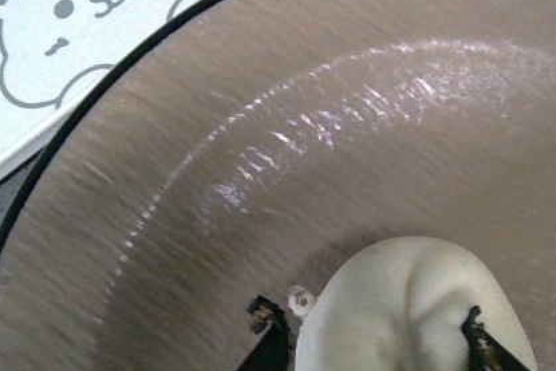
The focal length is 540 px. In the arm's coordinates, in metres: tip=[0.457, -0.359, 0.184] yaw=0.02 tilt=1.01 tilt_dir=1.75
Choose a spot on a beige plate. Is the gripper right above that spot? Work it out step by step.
Beige plate: at (523, 95)
Where the gripper would land: (364, 337)
Gap right in the image ~ 0.040 m
Gap up in the image ~ 0.065 m
Image right, in the arm's axes = (cos(yaw), sin(yaw)) = (cos(0.02), sin(0.02)) = (1.000, 0.020)
Image up, in the arm's axes = (-sin(yaw), cos(yaw)) = (-0.020, 1.000)
Move = gap right * image right + gap up * image up = 0.040 * (1.000, 0.020) + 0.065 * (-0.020, 1.000) = (0.039, 0.066) m
Goal = tip + move = (0.457, -0.359) + (0.039, 0.066) = (0.496, -0.293) m
Distance to move = sqrt(0.039**2 + 0.066**2) = 0.077 m
Lined up (within 0.02 m)? 0.077 >= 0.02, so no
